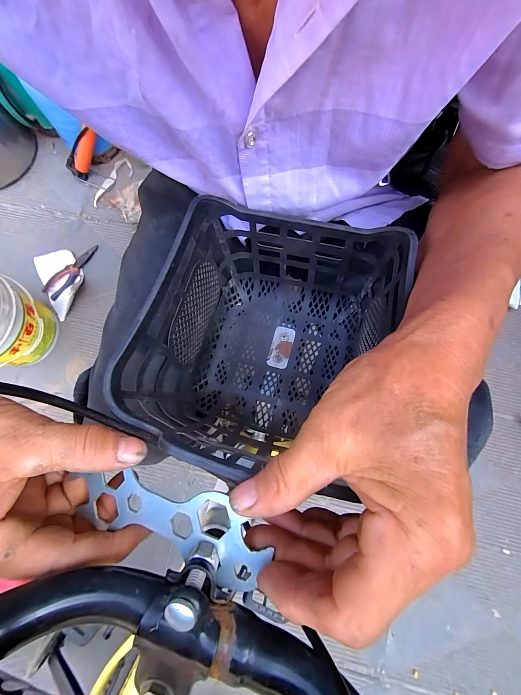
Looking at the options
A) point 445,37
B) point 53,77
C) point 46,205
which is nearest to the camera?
point 445,37

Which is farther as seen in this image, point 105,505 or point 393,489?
point 105,505

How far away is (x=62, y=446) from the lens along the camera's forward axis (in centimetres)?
14.2

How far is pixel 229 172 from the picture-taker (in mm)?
247

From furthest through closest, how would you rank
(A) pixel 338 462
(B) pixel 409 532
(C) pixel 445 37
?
(C) pixel 445 37, (A) pixel 338 462, (B) pixel 409 532

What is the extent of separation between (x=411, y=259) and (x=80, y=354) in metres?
0.792

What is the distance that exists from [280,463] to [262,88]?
0.212 meters

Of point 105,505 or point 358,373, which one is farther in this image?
point 105,505

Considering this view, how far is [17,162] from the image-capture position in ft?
2.746

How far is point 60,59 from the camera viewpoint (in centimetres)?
18.3

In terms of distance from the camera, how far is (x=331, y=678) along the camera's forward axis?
11.6cm

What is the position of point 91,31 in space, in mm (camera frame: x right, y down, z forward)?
(-99, -186, 172)

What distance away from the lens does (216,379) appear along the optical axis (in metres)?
0.320

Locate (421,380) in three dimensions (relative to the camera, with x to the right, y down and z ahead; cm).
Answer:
(6.4, 1.3, 11.6)

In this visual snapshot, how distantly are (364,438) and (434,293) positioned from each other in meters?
0.098

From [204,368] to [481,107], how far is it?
0.300m

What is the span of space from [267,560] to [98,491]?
103 mm

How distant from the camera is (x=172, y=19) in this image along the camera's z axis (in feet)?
0.523

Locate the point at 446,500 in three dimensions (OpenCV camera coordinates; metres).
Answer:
(0.059, 0.048, 0.092)

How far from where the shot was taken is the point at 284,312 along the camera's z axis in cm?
34.2

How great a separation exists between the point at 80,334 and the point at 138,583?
0.767m

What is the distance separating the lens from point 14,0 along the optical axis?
6.35 inches

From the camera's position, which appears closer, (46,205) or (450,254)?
(450,254)
